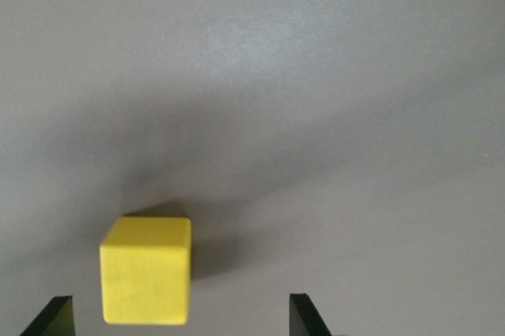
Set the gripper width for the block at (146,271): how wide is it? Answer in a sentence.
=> To grasp the block at (146,271), the gripper must open about 52mm.
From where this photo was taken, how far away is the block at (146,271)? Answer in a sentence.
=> The distance from the camera to the block at (146,271) is 208mm.
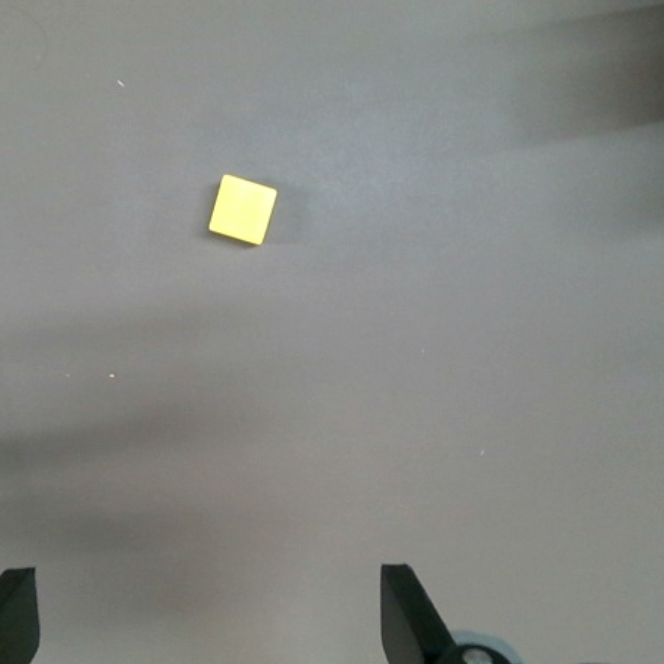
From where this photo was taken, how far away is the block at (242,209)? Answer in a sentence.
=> The distance from the camera to the block at (242,209) is 513mm.
